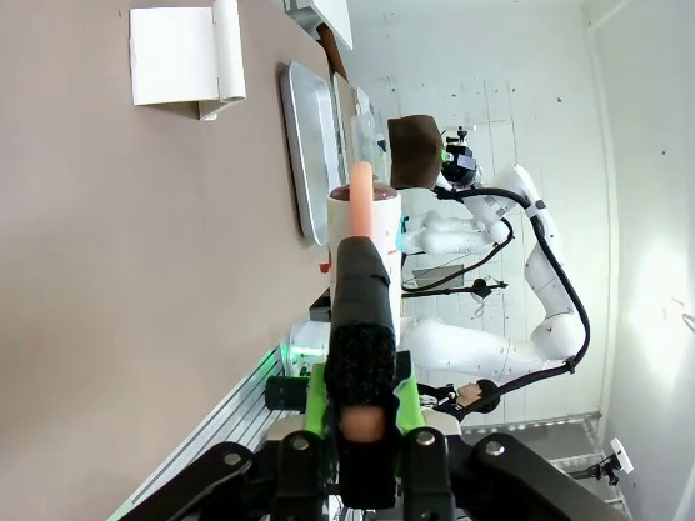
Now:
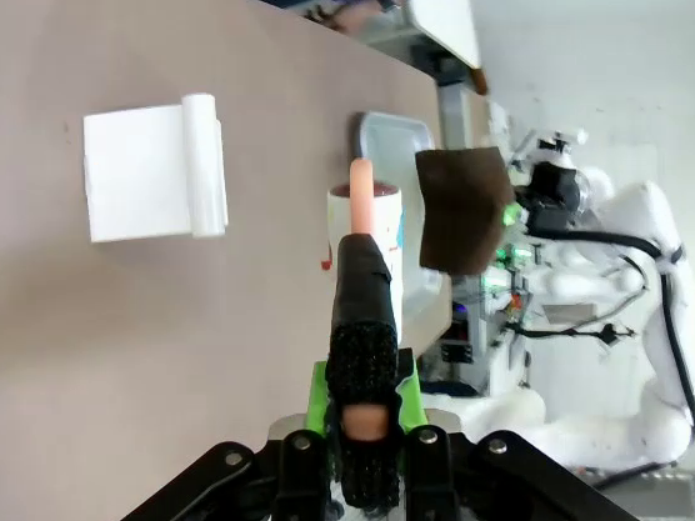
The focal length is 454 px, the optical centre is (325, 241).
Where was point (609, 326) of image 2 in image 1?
[480, 281]
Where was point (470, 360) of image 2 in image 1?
hidden
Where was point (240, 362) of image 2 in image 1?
[225, 243]
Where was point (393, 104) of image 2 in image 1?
[301, 62]
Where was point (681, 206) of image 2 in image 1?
[538, 177]
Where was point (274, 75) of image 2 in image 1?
hidden
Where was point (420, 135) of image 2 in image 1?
[322, 92]
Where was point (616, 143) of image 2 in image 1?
[472, 124]
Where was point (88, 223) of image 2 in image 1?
[131, 91]
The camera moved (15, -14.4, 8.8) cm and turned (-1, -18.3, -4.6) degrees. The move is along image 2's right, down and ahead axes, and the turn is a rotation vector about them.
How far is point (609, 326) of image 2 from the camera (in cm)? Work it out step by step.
Match in image 1: (480, 281)
Lens distortion: too large to triangulate
Depth ≈ 209.3 cm
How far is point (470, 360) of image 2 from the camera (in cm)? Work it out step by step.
Match in image 1: hidden, so can't triangulate
Depth ≈ 204.0 cm
